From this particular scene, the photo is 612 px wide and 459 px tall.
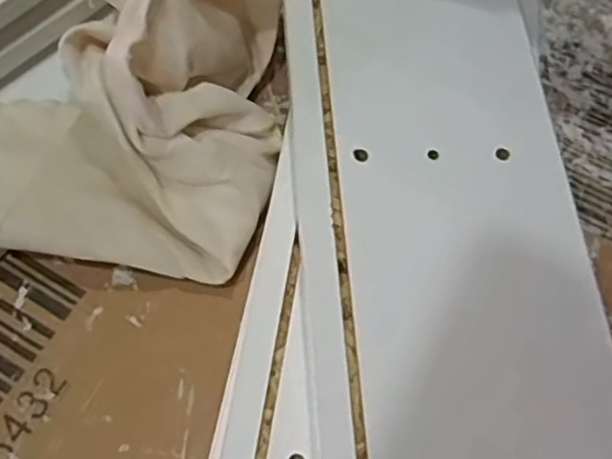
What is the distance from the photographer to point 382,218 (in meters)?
0.275

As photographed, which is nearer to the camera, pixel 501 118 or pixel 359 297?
pixel 359 297

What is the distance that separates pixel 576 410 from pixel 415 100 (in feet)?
0.477

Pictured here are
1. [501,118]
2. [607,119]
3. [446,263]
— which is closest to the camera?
[446,263]

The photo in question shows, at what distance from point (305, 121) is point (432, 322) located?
4.09 inches

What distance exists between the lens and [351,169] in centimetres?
28.1

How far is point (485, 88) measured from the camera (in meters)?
0.309

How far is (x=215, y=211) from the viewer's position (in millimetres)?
299

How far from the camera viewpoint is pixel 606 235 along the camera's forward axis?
1.097 ft

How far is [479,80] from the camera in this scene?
1.015 ft

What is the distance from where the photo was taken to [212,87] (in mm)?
302

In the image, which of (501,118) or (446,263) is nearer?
(446,263)

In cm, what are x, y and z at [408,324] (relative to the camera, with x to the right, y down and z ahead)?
(4.0, 3.7, 26.2)

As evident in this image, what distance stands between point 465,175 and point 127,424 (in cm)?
18.0

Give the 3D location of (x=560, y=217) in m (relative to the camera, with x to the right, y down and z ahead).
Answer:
(0.109, -0.005, 0.282)

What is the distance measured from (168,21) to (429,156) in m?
0.127

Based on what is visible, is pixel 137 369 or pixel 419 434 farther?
pixel 137 369

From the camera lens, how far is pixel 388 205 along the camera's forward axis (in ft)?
0.909

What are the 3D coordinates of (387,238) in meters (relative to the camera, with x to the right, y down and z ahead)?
(0.034, 0.004, 0.273)

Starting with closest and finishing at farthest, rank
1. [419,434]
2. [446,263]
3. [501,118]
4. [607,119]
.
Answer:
[419,434]
[446,263]
[501,118]
[607,119]

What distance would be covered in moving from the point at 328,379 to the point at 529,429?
0.250ft

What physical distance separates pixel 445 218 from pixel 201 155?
0.111 m

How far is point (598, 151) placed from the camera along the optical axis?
1.159ft
